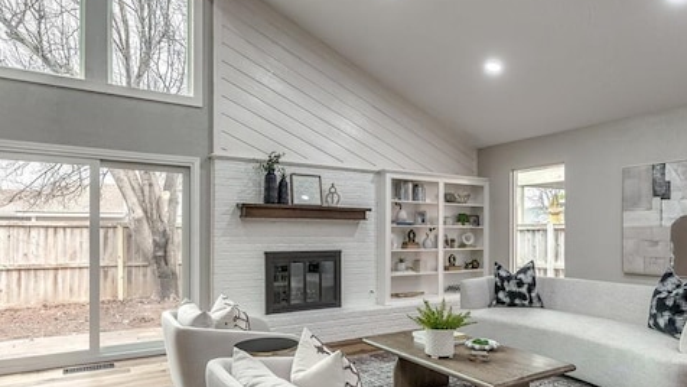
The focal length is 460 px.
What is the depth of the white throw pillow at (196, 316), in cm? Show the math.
Edge pixels: (176, 316), (211, 320)
Real size: about 23.8 cm
Size in the image = sqrt((211 - 176)^2 + (320 - 316)^2) = 35 px
Distance from the camera = focal length * real size / size in the image = 460 * 23.8 / 35 = 312.8 cm
